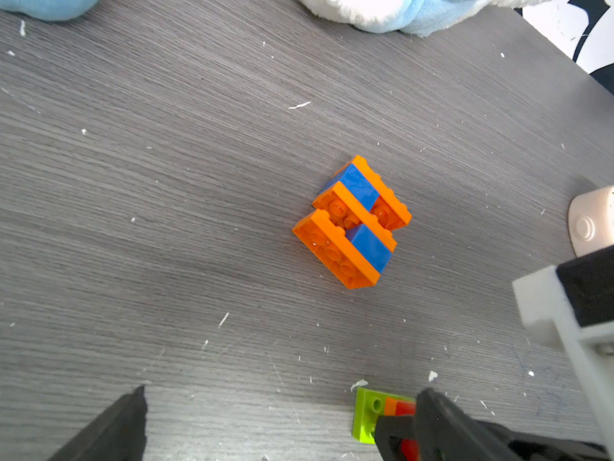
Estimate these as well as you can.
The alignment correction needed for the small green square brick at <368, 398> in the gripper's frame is 7 centimetres right and 10 centimetres down.
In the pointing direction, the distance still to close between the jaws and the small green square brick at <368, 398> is 8 centimetres.
